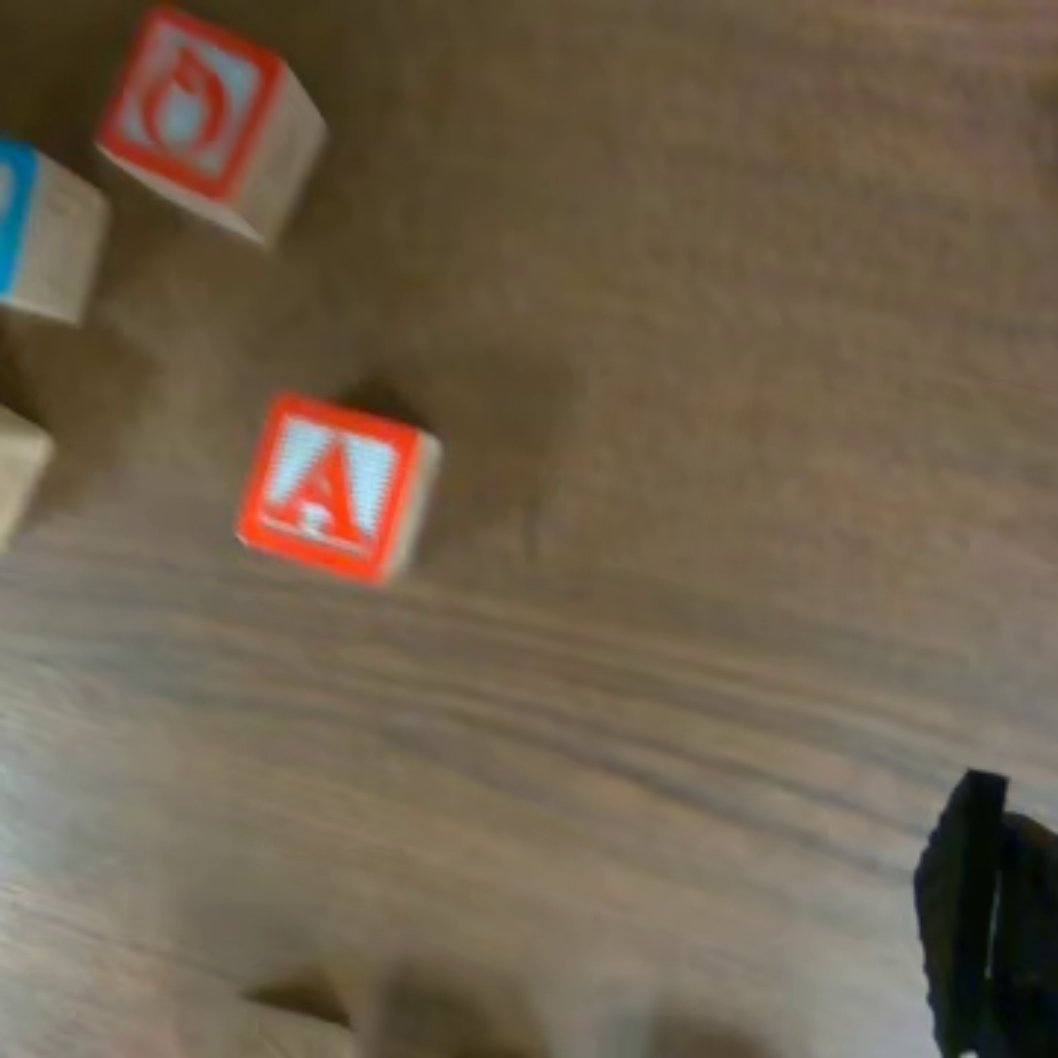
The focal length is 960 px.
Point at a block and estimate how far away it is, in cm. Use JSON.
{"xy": [213, 130], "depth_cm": 18.3}
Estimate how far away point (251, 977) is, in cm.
22.2
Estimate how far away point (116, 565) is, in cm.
22.3
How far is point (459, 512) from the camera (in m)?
0.209
